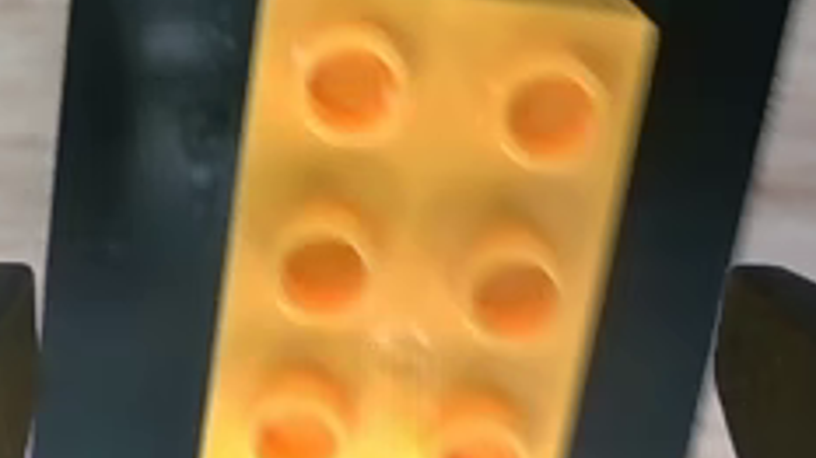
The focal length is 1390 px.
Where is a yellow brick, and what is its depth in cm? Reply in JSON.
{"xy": [439, 131], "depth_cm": 11.7}
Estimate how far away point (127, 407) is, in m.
0.148
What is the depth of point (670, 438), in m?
0.147
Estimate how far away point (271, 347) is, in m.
0.122
